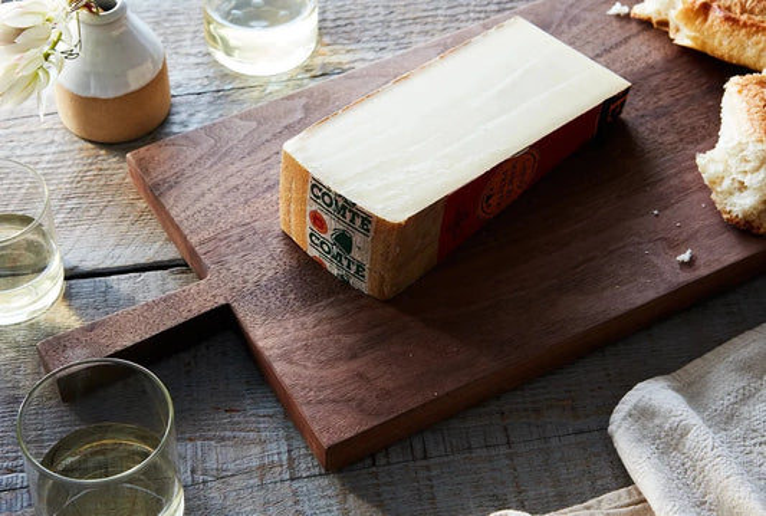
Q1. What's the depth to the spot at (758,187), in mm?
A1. 922mm

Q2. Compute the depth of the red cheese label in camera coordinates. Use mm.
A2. 927mm

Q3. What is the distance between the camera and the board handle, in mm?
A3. 879mm

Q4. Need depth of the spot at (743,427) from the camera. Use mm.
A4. 871mm

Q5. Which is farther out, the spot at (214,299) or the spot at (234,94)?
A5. the spot at (234,94)

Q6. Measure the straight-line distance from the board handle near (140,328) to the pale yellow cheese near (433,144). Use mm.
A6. 183mm

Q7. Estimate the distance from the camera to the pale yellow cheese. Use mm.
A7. 900mm

